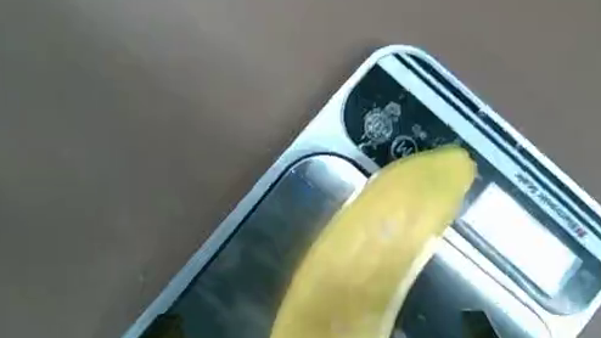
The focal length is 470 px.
Is the scale at (533, 254) located left or right of the gripper in the camera view? Answer: right
The scale at (533, 254) stays put; if you carried the banana there, would you move it right or left across the image? Answer: right
